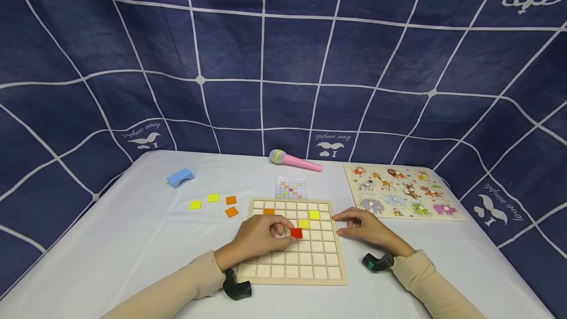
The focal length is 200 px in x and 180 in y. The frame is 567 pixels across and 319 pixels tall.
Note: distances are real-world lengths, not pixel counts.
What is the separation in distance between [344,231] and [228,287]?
0.899ft

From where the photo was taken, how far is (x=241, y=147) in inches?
27.04

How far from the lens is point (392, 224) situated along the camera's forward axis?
0.523m

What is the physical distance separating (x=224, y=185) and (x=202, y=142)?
20.0 centimetres

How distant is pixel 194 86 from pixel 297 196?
0.420 m

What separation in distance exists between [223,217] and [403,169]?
60.4 cm

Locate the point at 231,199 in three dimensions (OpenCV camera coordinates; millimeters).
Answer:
(-148, 120, 546)

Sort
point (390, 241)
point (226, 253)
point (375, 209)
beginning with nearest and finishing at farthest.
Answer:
point (226, 253) < point (390, 241) < point (375, 209)

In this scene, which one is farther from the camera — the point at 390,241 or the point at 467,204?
the point at 467,204

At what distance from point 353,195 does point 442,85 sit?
1.300 feet

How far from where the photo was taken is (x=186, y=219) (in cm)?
49.3

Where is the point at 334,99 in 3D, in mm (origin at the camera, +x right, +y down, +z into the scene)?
(133, -188, 571)

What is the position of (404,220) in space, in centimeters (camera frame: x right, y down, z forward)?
(30.7, 17.8, 53.5)

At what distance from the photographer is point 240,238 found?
39.9 centimetres

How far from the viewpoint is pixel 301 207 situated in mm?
548

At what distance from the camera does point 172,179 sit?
56.2cm

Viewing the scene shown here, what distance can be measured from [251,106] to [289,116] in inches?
4.50

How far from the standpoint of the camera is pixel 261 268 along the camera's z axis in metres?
0.416

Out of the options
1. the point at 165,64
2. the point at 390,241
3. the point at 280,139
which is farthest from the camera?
the point at 280,139

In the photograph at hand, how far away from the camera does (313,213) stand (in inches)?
20.95

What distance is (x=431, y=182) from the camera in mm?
658

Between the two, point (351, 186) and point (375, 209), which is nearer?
point (375, 209)

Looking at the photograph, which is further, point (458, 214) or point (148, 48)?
point (458, 214)
